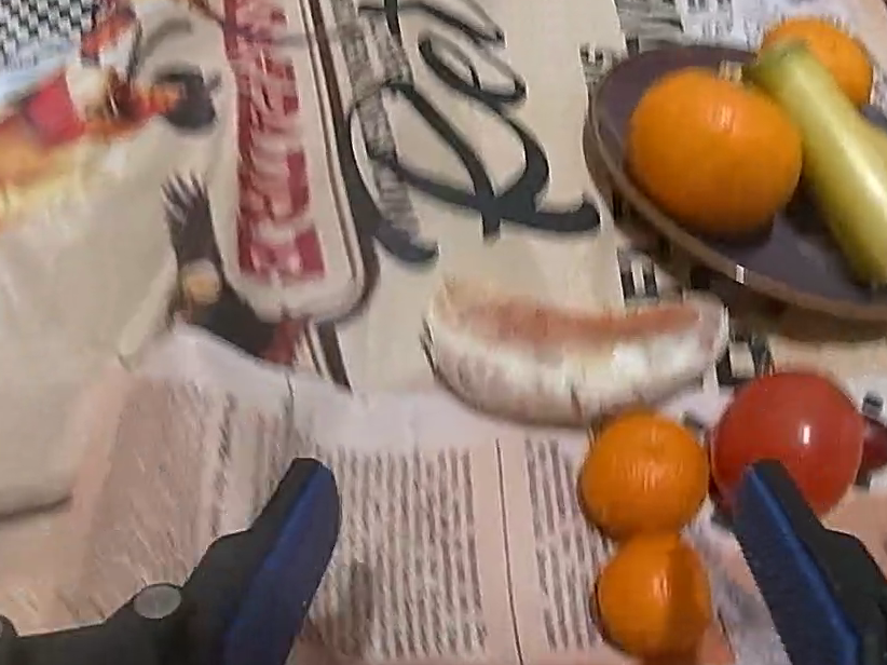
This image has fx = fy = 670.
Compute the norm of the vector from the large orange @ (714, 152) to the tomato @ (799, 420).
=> About 9.8cm.
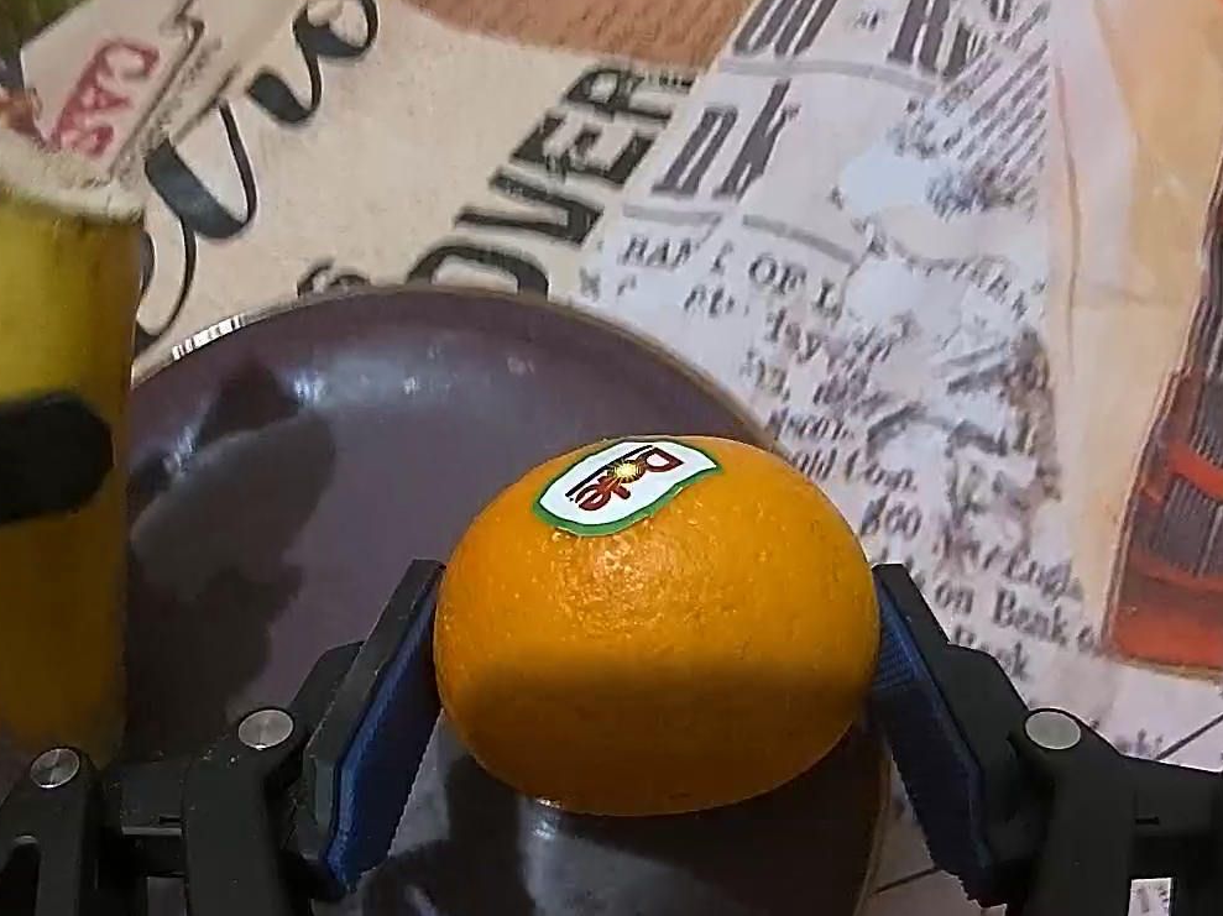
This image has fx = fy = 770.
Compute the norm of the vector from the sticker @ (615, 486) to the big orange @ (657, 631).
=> About 1.8cm.
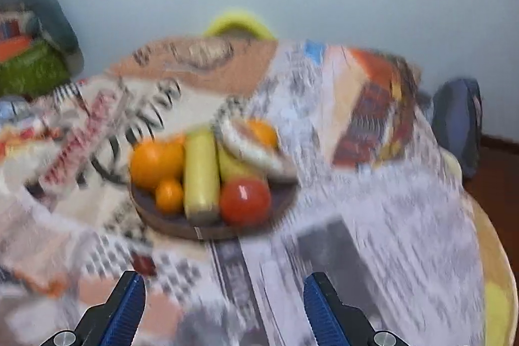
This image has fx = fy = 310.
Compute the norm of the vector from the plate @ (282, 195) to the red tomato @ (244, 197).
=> About 6.8cm.
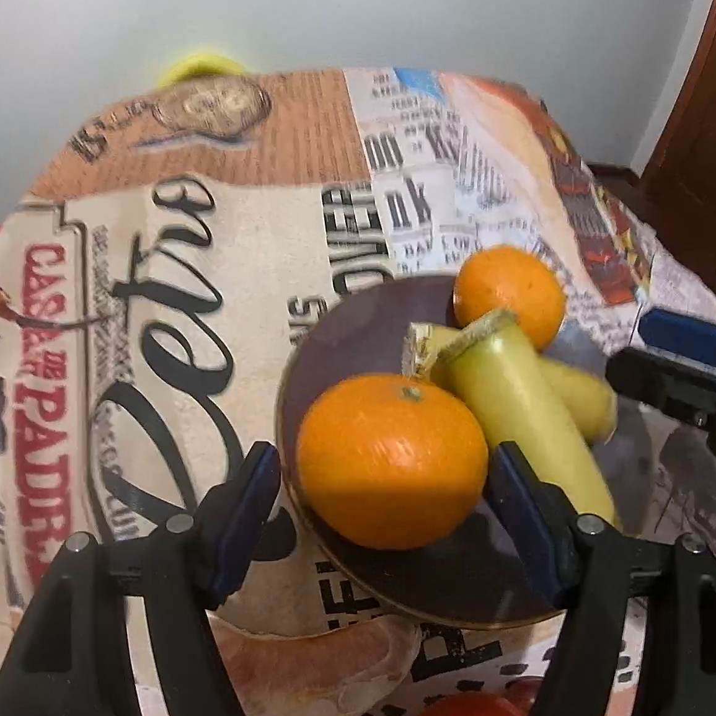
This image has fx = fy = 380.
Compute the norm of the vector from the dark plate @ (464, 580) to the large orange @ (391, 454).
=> About 7.1cm.
